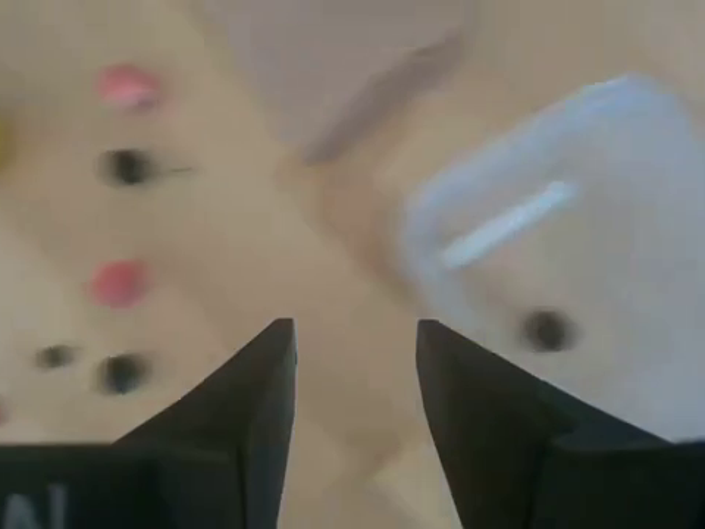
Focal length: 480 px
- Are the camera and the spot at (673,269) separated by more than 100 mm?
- Yes.
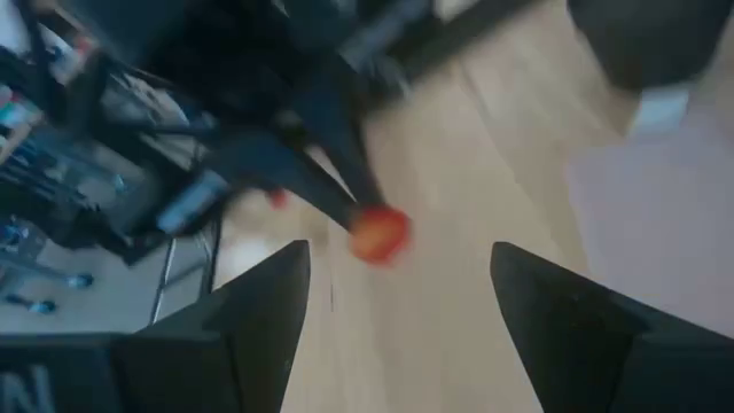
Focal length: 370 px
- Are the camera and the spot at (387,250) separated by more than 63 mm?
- Yes.
